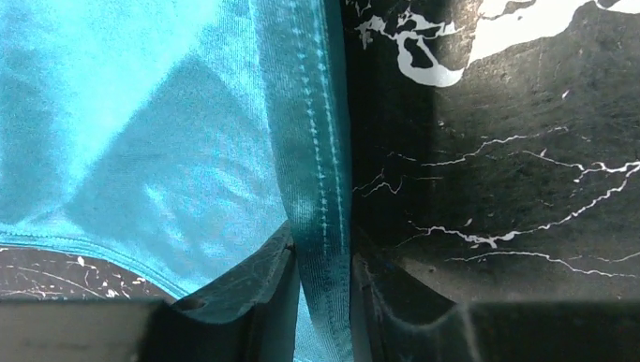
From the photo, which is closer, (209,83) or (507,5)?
(507,5)

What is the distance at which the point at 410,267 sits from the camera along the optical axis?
0.473 feet

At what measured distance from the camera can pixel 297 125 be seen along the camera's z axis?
11.2 cm

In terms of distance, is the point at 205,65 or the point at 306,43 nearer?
the point at 306,43

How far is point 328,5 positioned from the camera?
0.100 meters

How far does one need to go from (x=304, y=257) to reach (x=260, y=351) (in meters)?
0.058

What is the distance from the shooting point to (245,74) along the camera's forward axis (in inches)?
5.77

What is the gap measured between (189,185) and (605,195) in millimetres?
156

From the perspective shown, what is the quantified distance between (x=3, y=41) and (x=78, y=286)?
15.8 centimetres

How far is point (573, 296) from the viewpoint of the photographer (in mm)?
120

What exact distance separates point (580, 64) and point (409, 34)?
1.81 inches

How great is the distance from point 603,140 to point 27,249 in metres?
0.347

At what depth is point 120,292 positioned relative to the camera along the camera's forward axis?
24.8 cm

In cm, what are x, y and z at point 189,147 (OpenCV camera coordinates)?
(-5.6, -1.4, 17.5)

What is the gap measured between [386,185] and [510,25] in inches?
2.40

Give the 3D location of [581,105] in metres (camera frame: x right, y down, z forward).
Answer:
(0.069, -0.020, 0.104)

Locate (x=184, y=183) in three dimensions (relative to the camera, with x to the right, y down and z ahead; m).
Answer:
(-0.061, 0.001, 0.185)

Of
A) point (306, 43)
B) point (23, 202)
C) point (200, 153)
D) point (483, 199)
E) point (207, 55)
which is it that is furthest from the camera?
point (23, 202)

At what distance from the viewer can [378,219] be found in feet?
0.474

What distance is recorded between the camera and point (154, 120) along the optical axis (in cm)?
17.9

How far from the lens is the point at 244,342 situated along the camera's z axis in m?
0.061

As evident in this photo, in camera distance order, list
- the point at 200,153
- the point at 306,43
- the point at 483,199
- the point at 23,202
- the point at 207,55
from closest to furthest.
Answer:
the point at 306,43, the point at 483,199, the point at 207,55, the point at 200,153, the point at 23,202

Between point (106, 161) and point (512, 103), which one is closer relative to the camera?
point (512, 103)
